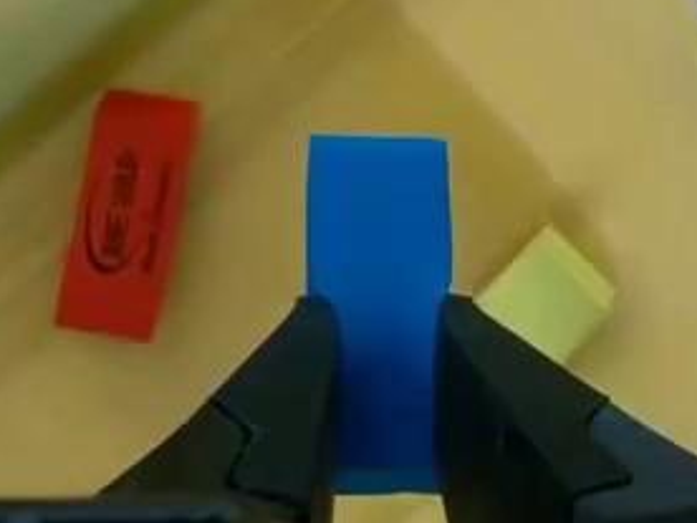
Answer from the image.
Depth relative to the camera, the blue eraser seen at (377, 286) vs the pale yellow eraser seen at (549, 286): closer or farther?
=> closer
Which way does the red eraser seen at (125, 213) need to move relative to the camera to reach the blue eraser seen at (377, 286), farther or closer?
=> closer
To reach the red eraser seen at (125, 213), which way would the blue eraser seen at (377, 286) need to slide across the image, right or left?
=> left
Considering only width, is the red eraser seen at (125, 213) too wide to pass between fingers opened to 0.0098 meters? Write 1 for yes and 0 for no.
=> 1
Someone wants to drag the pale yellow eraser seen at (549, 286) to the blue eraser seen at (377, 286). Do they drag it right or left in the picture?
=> left
